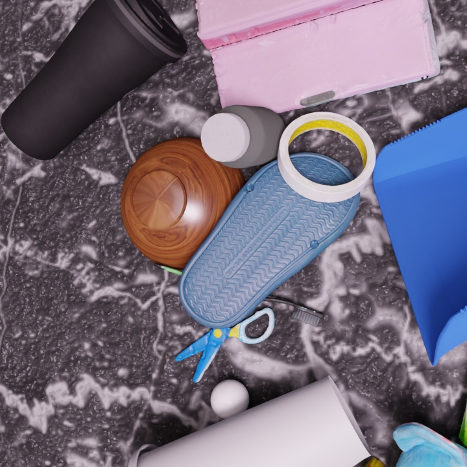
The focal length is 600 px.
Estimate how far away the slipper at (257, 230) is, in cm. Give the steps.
Edges: (183, 306), (343, 166)
Actual size across the line of sight ≈ 21.4 cm
Size in pixels = √((343 - 183)² + (306 - 166)²) = 213 px
Distance from the camera = focal length · actual size / size in pixels = 600 · 21.4 / 213 = 60.3 cm
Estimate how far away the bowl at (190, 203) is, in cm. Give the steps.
Edges: (205, 153), (135, 246)
Actual size across the line of sight ≈ 12.3 cm
Size in pixels = √((205 - 135)² + (246 - 153)²) = 116 px
Distance from the camera = focal length · actual size / size in pixels = 600 · 12.3 / 116 = 63.6 cm
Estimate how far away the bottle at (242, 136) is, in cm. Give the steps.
Edges: (201, 130), (283, 130)
Actual size across the line of sight ≈ 8.0 cm
Size in pixels = 283 - 201 = 82 px
Distance from the camera = focal length · actual size / size in pixels = 600 · 8.0 / 82 = 58.5 cm
